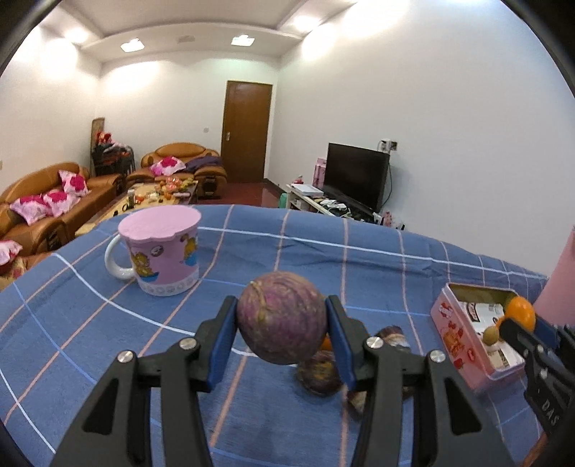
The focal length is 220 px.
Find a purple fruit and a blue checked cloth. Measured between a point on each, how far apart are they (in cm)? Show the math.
Purple fruit: at (282, 317), depth ≈ 9.0 cm
Blue checked cloth: at (370, 266), depth ≈ 28.4 cm
Offset across the image ≈ 12.1 cm
Depth offset = 28.4 - 9.0 = 19.4 cm
Straight-line distance = √(offset across the image² + depth offset²) = √(12.1² + 19.4²) = 22.9 cm
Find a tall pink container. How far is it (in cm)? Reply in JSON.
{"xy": [158, 235], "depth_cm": 18.9}
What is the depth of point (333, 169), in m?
1.922
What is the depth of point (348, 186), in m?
1.753
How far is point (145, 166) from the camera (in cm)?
300.0
